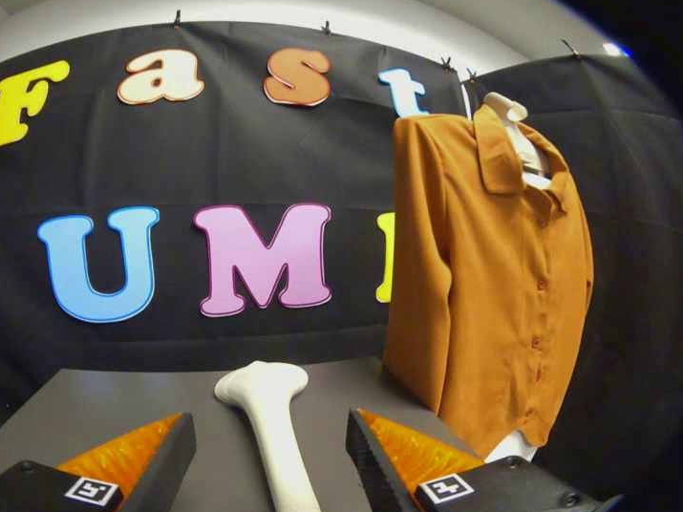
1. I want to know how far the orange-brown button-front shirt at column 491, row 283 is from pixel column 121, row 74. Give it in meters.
1.042 m.
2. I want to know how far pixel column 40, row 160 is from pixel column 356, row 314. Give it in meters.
1.091 m.
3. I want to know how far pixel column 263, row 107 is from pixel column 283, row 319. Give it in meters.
0.718 m.
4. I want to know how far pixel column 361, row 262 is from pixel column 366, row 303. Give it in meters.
0.153 m.
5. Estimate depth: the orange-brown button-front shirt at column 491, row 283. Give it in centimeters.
38.5 cm.
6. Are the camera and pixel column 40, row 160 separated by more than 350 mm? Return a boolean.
True
